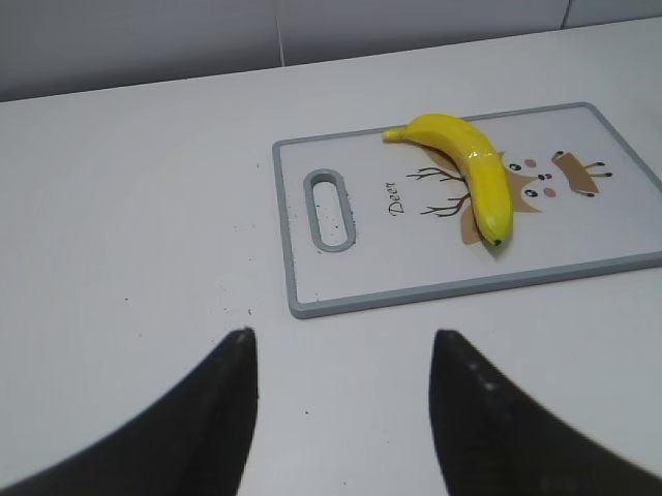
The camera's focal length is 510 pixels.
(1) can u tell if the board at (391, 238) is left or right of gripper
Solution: Right.
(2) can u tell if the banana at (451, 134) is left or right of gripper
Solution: Right.
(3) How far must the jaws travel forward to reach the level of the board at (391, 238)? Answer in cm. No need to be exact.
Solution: About 33 cm.
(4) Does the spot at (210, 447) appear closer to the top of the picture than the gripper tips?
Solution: No.
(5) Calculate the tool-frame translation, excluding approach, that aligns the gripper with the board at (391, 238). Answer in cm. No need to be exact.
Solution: 5 cm to the right, 9 cm down.
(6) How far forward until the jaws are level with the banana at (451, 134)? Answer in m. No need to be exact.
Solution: About 0.41 m.
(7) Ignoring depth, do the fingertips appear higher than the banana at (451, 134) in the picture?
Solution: No.
